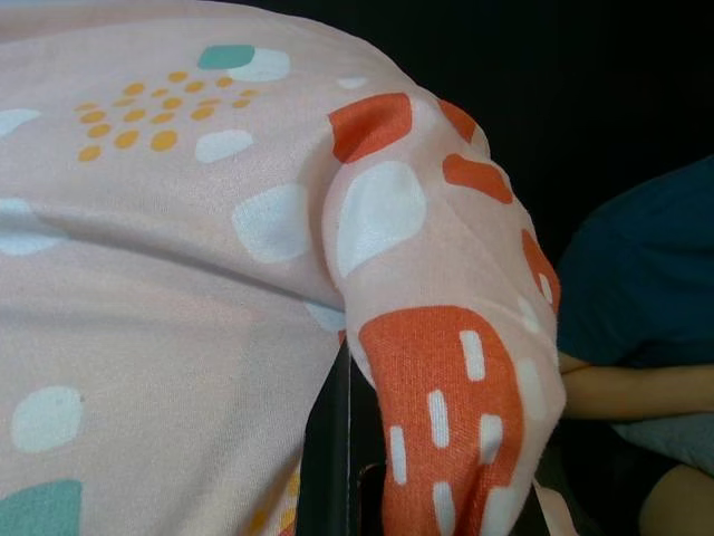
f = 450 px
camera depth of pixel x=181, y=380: 10 centimeters
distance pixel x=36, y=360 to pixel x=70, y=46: 12 centimeters
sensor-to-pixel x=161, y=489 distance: 9 centimeters
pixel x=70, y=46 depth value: 16 centimeters
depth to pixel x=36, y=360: 10 centimeters
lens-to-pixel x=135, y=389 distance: 10 centimeters
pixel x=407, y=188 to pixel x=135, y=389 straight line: 7 centimeters
